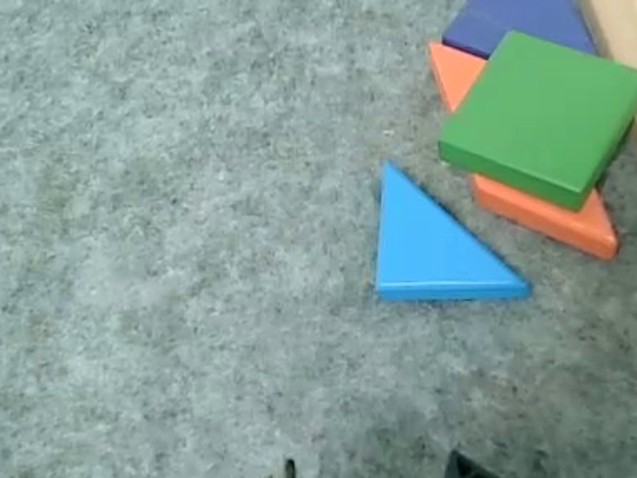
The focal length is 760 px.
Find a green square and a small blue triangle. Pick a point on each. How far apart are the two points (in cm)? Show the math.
Green square: pixel (547, 112), depth ~ 16.3 cm
Small blue triangle: pixel (432, 258), depth ~ 16.1 cm
Offset in the image plane ~ 4.0 cm
Depth offset = 16.3 - 16.1 = 0.2 cm
Straight-line distance = sqrt(offset in the image plane**2 + depth offset**2) = sqrt(4.0**2 + 0.2**2) = 4.0 cm
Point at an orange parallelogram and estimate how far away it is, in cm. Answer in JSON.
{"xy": [587, 229], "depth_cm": 15.8}
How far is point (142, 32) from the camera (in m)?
0.190
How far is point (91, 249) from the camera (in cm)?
17.7
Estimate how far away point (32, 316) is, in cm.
17.2
